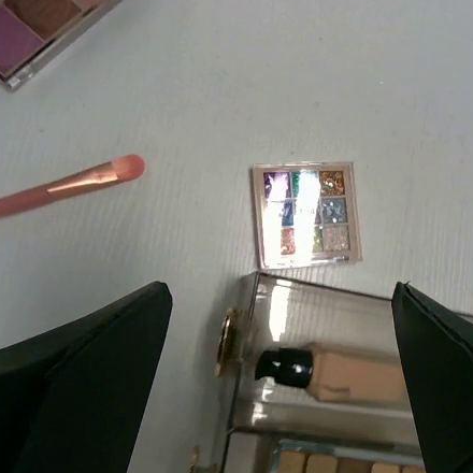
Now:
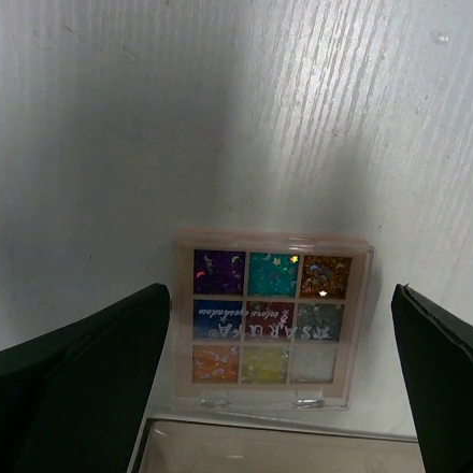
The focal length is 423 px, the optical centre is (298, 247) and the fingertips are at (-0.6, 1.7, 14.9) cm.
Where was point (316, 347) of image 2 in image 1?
[336, 226]
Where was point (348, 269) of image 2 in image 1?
[343, 179]
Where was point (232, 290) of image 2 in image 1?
[285, 195]
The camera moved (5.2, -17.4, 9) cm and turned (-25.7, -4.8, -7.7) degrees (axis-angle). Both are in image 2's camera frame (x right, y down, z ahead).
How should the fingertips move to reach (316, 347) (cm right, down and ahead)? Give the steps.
Match in image 1: (336, 226)
Lens distortion: small
Corrected for the turn = (336, 226) rotated by (25.7, 4.8, 7.7) degrees = (397, 25)
Disparity in y = 25 - 347 = -322 px
Pixels from centre = 25 - 247 = -222 px
Depth = (focal length * move down - pixels from centre * move ahead) / disparity = (423 * (-17.4) - (-222) * 9) / (-322) = (-7360.2 - (-1998)) / (-322) = -5362.2 / (-322) = 16.7 cm
Right of the camera = (x - centre x) * depth / focal length = (316 - 298) * 16.7 / 423 = 0.7 cm
Down from the camera = (y - centre y) * depth / focal length = (347 - 247) * 16.7 / 423 = 3.9 cm
Offset = (right, down, depth) - fingertips = (0.7, 3.9, 16.7) - (-0.6, 1.7, 14.9) = (1.3, 2.2, 1.8) cm
Between the fingers? no
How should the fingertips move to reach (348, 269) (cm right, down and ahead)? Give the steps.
Match in image 1: (343, 179)
Lens distortion: small
Corrected for the turn = (343, 179) rotated by (25.7, 4.8, 7.7) degrees = (418, -38)
Disparity in y = -38 - 269 = -307 px
Pixels from centre = -38 - 247 = -285 px
Depth = (focal length * move down - pixels from centre * move ahead) / disparity = (423 * (-17.4) - (-285) * 9) / (-307) = (-7360.2 - (-2565)) / (-307) = -4795.2 / (-307) = 15.6 cm
Right of the camera = (x - centre x) * depth / focal length = (348 - 298) * 15.6 / 423 = 1.8 cm
Down from the camera = (y - centre y) * depth / focal length = (269 - 247) * 15.6 / 423 = 0.8 cm
Offset = (right, down, depth) - fingertips = (1.8, 0.8, 15.6) - (-0.6, 1.7, 14.9) = (2.4, -0.9, 0.7) cm
Between the fingers? maybe
